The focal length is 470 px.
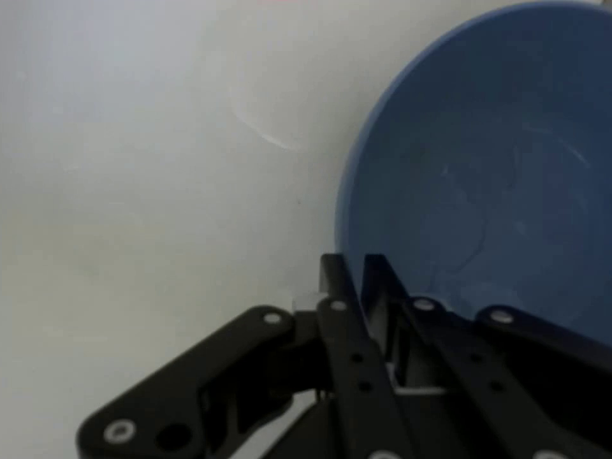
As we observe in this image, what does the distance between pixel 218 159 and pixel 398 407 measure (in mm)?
172

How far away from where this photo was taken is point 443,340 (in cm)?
10.6

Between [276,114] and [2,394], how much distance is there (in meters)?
0.203

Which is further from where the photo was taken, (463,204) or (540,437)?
(463,204)

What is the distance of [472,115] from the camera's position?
0.694 feet

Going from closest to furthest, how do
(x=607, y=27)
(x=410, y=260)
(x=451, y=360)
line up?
1. (x=451, y=360)
2. (x=607, y=27)
3. (x=410, y=260)

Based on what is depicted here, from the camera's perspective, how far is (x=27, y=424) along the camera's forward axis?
23.7 centimetres

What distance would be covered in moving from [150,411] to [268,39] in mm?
188

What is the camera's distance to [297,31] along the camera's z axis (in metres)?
0.226

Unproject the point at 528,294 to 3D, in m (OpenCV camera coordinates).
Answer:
(0.104, 0.031, 0.230)

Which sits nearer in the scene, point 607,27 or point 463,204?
point 607,27

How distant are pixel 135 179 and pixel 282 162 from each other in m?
0.074

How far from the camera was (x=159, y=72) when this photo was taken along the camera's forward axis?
0.729 feet

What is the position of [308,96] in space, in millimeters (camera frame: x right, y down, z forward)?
(1, -65, 231)

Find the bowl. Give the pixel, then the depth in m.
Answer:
(516, 166), 0.223 m

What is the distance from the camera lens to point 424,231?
221 millimetres

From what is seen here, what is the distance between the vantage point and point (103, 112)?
0.728 ft

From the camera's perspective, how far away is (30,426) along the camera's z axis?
0.237 meters
